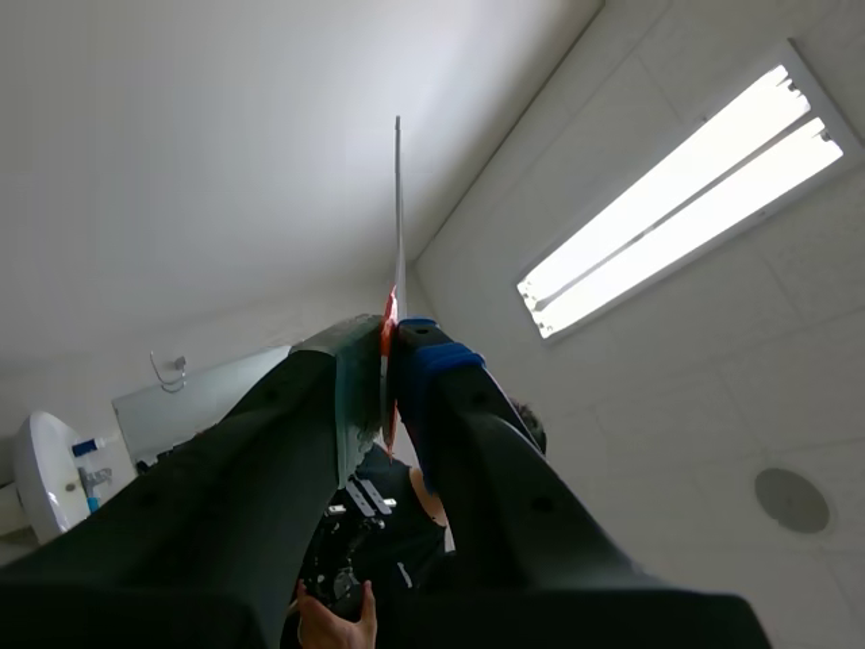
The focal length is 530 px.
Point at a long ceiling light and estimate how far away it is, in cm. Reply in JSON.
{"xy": [676, 203], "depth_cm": 137.8}
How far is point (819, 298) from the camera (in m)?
1.165
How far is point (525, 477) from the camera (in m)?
0.070
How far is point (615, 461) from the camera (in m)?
1.878
